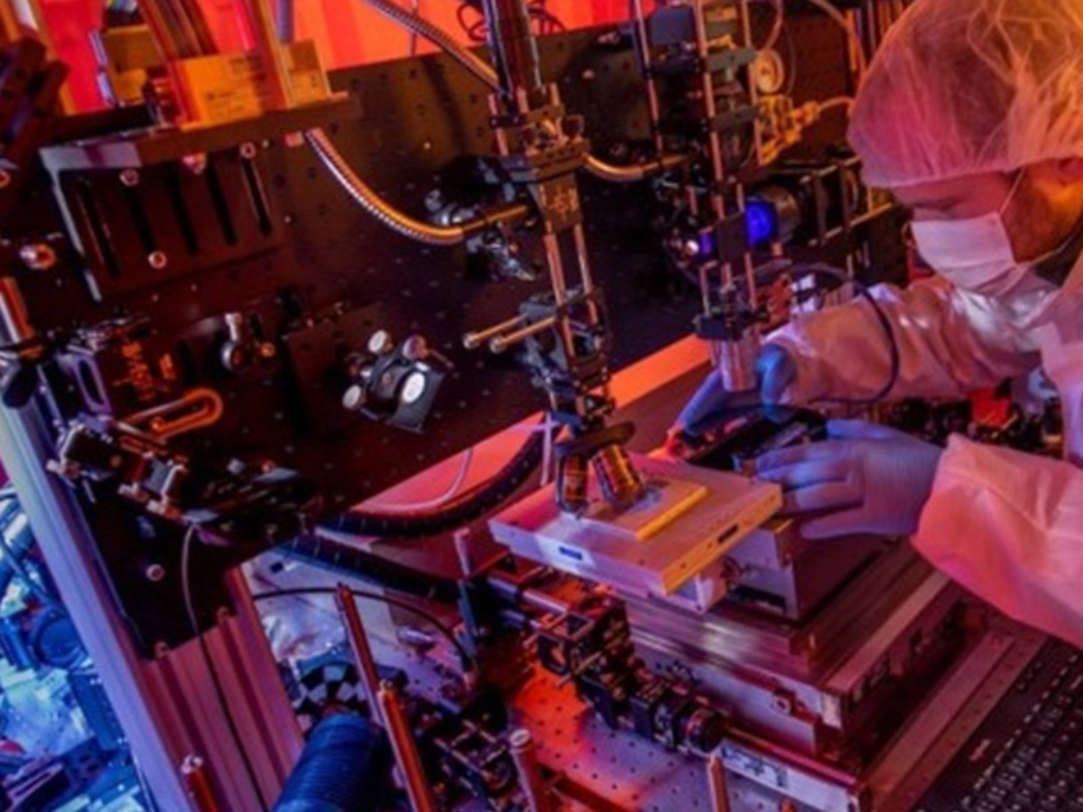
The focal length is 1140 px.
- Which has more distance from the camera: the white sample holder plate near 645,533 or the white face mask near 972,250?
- The white face mask.
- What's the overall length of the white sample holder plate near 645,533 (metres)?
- 0.235 m.
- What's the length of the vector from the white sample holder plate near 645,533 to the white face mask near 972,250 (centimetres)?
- 47.1 cm.
